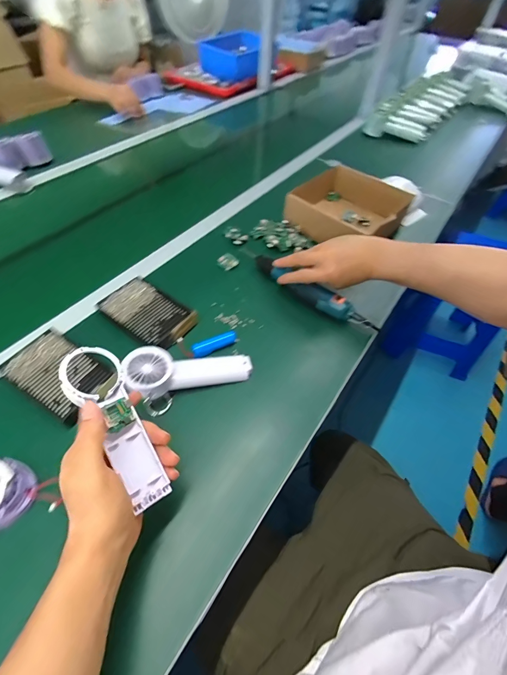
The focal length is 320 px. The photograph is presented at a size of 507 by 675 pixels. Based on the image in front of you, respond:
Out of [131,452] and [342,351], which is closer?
[131,452]

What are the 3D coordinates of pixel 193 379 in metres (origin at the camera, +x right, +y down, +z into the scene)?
(-0.083, 0.057, 0.445)

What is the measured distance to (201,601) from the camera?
362 millimetres

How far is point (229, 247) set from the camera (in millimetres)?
645

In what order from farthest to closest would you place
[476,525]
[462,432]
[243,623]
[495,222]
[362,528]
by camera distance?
[495,222], [462,432], [476,525], [362,528], [243,623]

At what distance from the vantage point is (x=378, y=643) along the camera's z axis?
328 millimetres

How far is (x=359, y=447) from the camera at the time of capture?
73.3cm

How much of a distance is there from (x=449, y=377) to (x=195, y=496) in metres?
1.401

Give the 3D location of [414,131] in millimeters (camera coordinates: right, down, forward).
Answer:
(534, -686, 1070)

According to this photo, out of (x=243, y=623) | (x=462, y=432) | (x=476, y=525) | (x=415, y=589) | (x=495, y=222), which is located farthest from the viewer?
(x=495, y=222)

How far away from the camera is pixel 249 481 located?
43.4cm

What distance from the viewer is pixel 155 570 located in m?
0.363

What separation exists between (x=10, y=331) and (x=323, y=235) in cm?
108.0

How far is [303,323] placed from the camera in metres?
0.539

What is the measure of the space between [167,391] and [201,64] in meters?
1.468

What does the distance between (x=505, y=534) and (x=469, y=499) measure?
0.485 ft

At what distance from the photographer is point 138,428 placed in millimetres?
332

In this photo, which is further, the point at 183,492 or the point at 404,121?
the point at 404,121

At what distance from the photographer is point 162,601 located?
13.71 inches

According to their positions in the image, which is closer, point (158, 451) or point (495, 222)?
point (158, 451)

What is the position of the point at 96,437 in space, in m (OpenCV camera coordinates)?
(-0.135, 0.086, 0.277)

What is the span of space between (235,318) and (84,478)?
1.080ft
